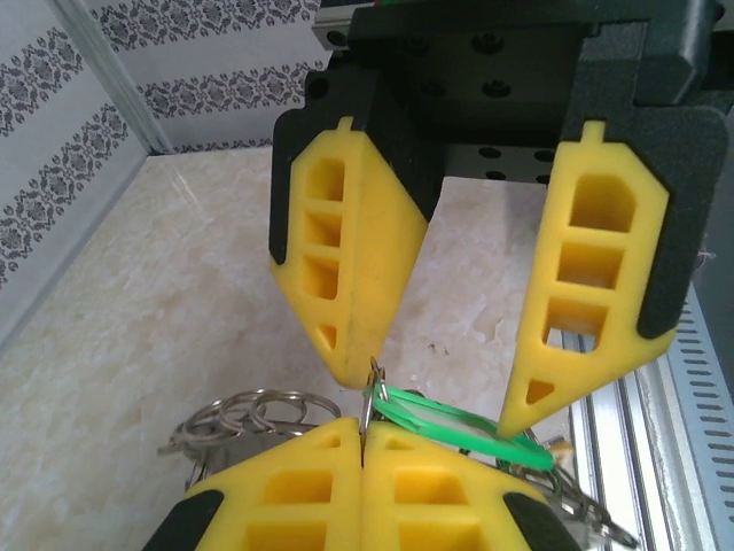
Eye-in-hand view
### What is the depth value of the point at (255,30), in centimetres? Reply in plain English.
Measured from the camera, the point at (255,30) is 71.1 centimetres away.

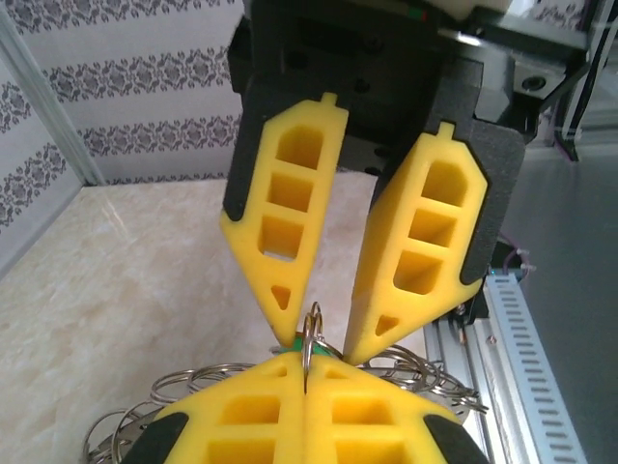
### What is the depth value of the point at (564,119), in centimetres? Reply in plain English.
Measured from the camera, the point at (564,119) is 66.7 centimetres away.

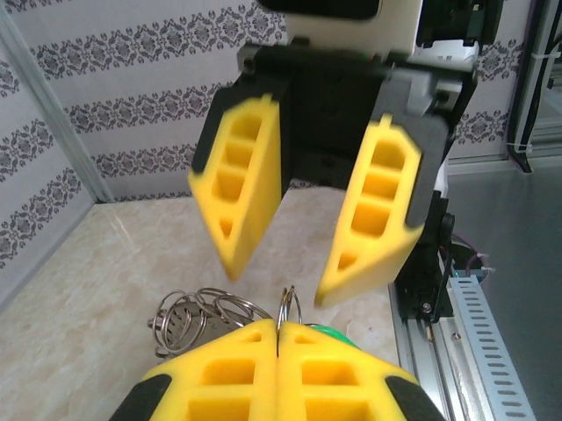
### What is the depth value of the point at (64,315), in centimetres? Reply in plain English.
Measured from the camera, the point at (64,315) is 61.1 centimetres away.

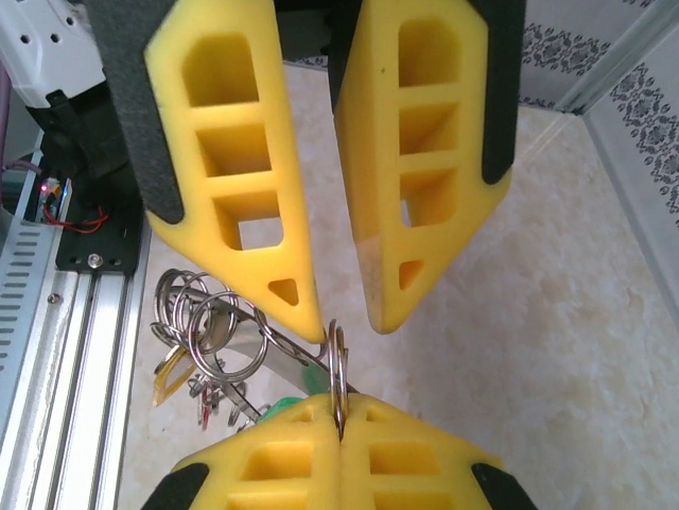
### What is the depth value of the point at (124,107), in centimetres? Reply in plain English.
Measured from the camera, the point at (124,107) is 6.3 centimetres away.

